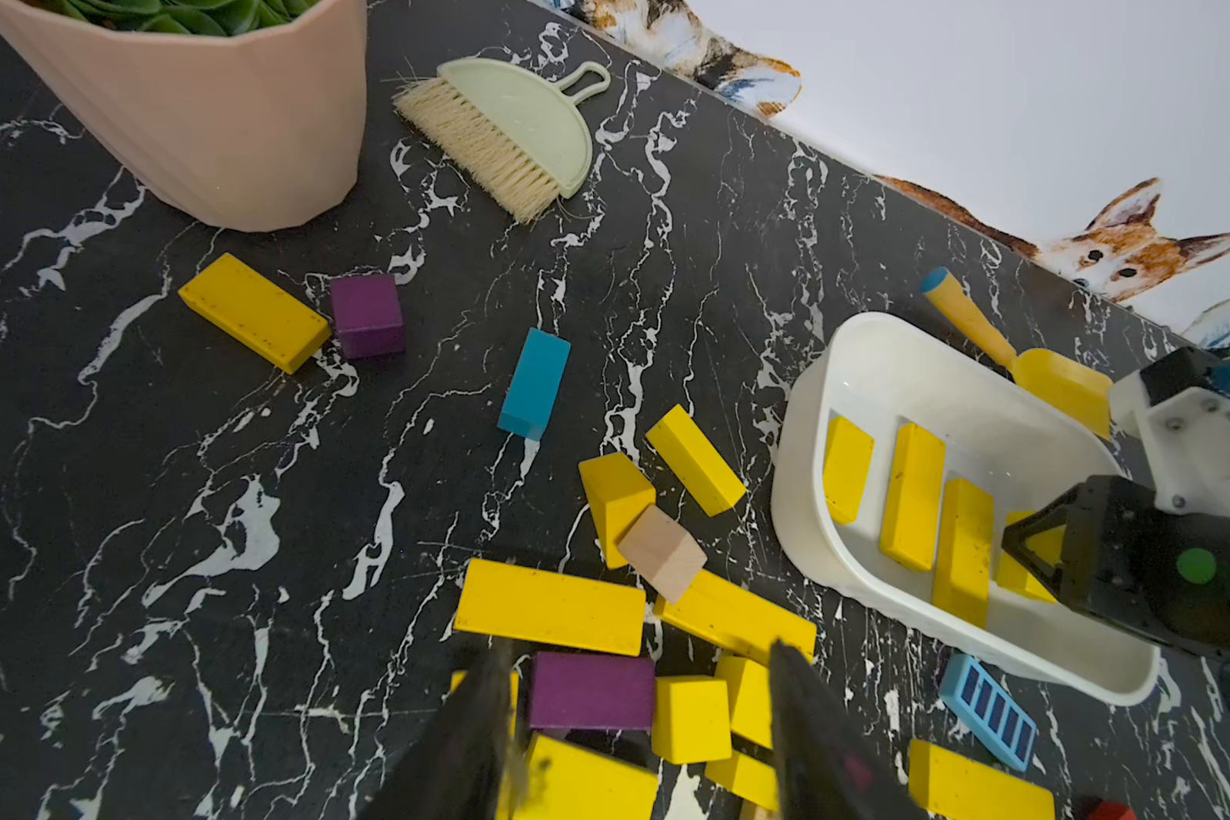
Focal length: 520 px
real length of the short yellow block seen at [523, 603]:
8.8 cm
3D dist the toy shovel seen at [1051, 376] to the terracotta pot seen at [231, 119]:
57.6 cm
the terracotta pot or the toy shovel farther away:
the toy shovel
